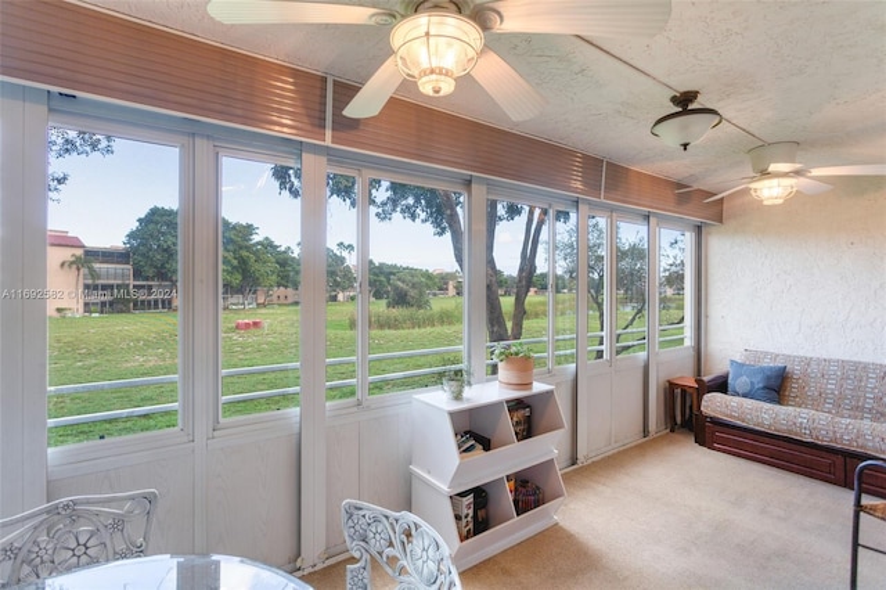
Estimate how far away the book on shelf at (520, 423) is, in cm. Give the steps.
Edges: (516, 399), (527, 438)
Physical span ≈ 26.3 cm
Span in the image = √((527 − 516)² + (438 − 399)²) = 41 px
Focal length ≈ 410 px
Distance = focal length × physical span ÷ span in the image = 410 × 26.3 ÷ 41 = 263.0 cm
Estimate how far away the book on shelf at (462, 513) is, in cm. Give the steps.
Edges: (461, 493), (465, 540)
Physical span ≈ 26.2 cm
Span in the image = √((465 − 461)² + (540 − 493)²) = 47 px
Distance = focal length × physical span ÷ span in the image = 410 × 26.2 ÷ 47 = 228.6 cm
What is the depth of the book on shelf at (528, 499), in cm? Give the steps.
Edges: (521, 479), (521, 515)
Physical span ≈ 22.6 cm
Span in the image = 515 − 479 = 36 px
Distance = focal length × physical span ÷ span in the image = 410 × 22.6 ÷ 36 = 257.4 cm
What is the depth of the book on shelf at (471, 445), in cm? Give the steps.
Edges: (456, 443), (490, 443)
Physical span ≈ 19.4 cm
Span in the image = 490 − 456 = 34 px
Distance = focal length × physical span ÷ span in the image = 410 × 19.4 ÷ 34 = 233.9 cm
